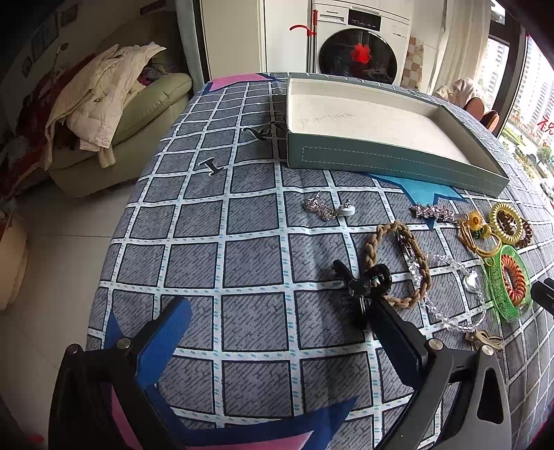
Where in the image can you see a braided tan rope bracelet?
[398,263]

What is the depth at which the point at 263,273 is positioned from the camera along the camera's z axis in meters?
0.130

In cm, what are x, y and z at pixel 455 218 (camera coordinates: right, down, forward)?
(15.7, -1.6, 14.3)

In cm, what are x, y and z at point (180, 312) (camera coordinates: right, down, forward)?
(-5.0, 3.8, 9.6)

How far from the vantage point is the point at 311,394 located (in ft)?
0.290

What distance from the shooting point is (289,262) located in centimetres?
13.2

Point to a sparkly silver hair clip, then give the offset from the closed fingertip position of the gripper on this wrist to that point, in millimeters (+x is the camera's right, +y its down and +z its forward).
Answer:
(431, 211), offset (128, -56, 15)

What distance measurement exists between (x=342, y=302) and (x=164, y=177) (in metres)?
0.194

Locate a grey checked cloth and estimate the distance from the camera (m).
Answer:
[208,242], 0.145 m

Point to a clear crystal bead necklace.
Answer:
[450,294]

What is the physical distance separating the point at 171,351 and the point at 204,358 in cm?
2.8

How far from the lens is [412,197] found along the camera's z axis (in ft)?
0.536

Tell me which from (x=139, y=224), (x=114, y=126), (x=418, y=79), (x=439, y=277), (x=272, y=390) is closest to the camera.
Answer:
(x=272, y=390)

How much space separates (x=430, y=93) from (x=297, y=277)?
5.799ft

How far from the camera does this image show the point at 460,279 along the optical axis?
11.8 centimetres

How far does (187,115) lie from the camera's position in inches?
10.50

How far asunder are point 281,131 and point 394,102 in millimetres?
236

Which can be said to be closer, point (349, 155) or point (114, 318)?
point (114, 318)

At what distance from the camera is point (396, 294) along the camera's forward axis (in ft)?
0.386

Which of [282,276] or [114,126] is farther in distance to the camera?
[114,126]

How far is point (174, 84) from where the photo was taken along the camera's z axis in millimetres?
658
